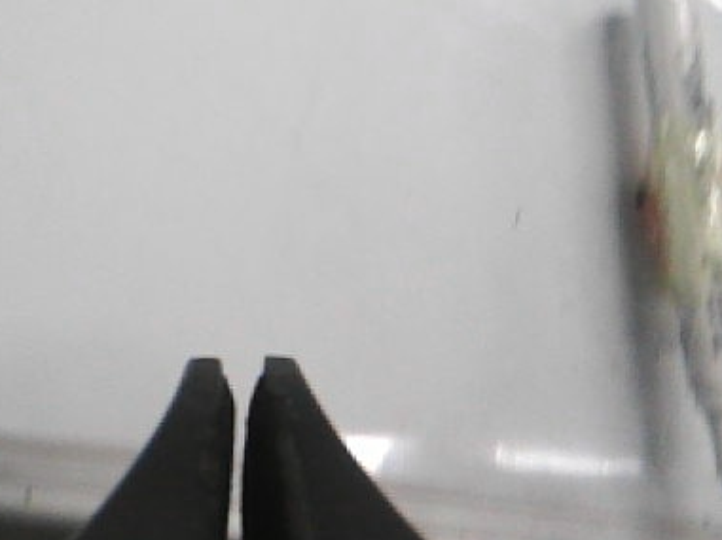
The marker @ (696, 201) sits 177 mm from the gripper's fingertips.
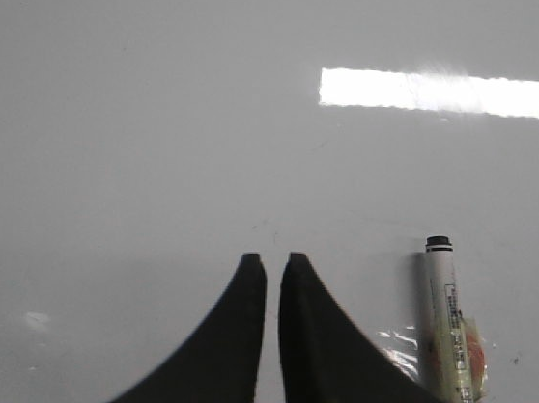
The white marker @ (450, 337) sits 47 mm from the gripper's fingertips.
